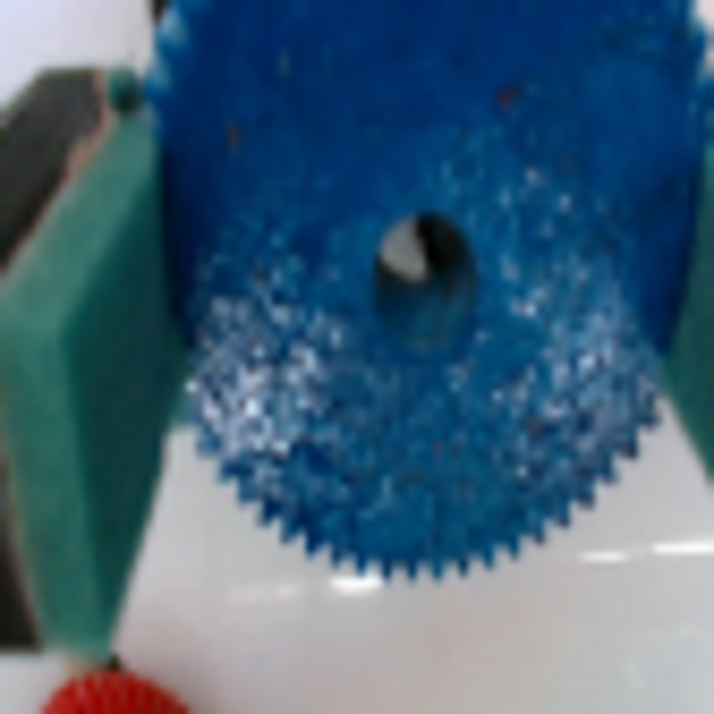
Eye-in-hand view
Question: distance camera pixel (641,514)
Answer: About 0.338m.

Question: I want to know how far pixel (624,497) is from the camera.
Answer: The depth is 0.340m.

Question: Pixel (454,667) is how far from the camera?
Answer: I'd estimate 0.338m.

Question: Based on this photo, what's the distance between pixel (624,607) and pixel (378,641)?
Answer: It's about 0.144m.

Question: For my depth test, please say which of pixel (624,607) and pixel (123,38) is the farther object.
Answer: Pixel (624,607) lies farther out.

